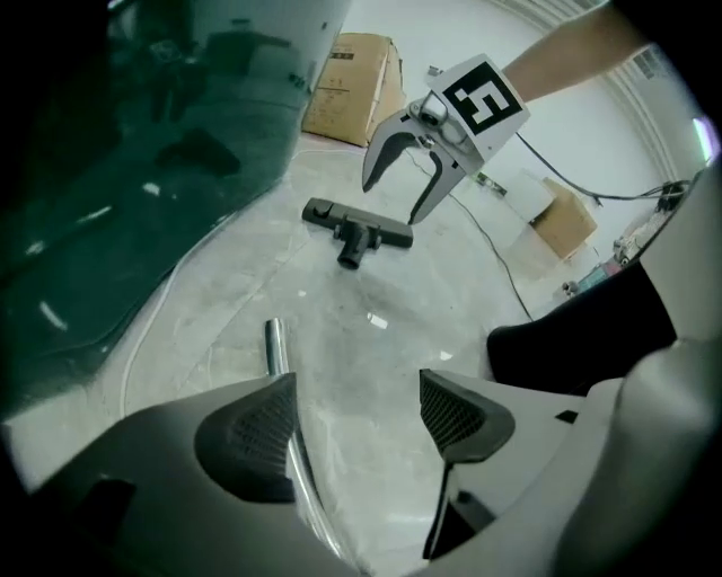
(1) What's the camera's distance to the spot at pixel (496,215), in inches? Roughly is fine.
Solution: about 38 in
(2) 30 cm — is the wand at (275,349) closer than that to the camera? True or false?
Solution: true
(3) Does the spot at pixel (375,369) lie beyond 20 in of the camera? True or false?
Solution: false
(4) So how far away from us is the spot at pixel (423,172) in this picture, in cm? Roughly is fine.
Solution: about 88 cm
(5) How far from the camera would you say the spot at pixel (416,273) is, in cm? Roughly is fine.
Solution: about 35 cm
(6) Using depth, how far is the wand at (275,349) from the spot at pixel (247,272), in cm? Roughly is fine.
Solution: about 15 cm
